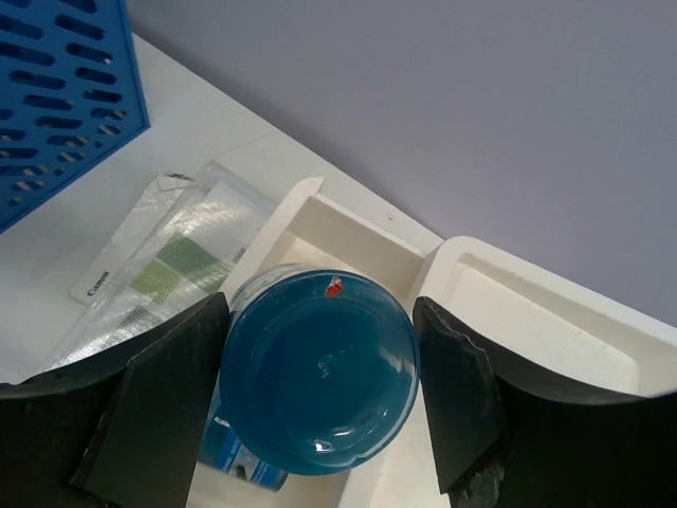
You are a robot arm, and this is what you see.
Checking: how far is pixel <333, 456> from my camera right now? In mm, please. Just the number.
119

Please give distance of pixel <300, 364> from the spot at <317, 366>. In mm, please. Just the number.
5

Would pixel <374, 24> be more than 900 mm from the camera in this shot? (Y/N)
N

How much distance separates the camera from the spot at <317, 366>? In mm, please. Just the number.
120

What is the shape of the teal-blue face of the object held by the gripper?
The teal-blue face of the held object is circular.

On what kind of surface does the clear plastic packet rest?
A plain white surface.

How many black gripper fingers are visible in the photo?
There are two black gripper fingers visible.

